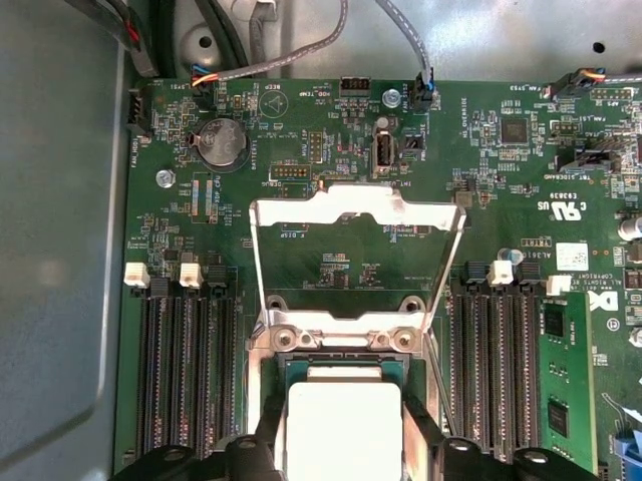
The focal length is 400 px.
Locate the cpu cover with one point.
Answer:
(300, 208)

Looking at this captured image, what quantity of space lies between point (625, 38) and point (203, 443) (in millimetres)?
259

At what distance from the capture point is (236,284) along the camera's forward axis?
16.1cm

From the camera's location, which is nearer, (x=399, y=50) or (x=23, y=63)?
(x=23, y=63)

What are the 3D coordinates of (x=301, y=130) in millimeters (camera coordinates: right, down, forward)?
(-8, -48, 167)

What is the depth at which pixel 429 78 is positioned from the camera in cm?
14.2

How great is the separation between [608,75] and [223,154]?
17.3 cm

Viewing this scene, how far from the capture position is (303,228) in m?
0.163

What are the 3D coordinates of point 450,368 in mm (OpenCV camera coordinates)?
(51, 49, 157)

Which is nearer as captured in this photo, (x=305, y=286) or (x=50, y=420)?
(x=50, y=420)

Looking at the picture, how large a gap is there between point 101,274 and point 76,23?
8.9 cm

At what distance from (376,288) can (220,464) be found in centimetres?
9.0

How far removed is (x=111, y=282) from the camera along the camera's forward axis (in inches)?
6.16

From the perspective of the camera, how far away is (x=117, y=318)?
159 millimetres

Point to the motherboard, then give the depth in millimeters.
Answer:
(300, 131), 167 millimeters

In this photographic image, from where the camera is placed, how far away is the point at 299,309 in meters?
0.161

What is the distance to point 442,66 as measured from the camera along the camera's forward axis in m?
0.185

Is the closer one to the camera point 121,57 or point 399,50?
point 121,57

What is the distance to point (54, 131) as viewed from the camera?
12.5 cm
